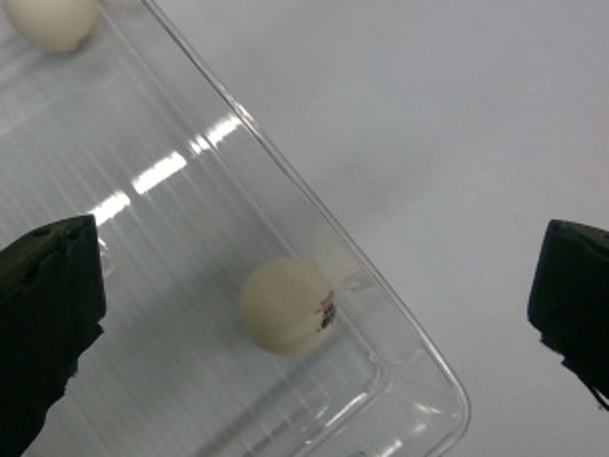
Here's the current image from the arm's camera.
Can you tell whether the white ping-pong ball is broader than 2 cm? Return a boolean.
true
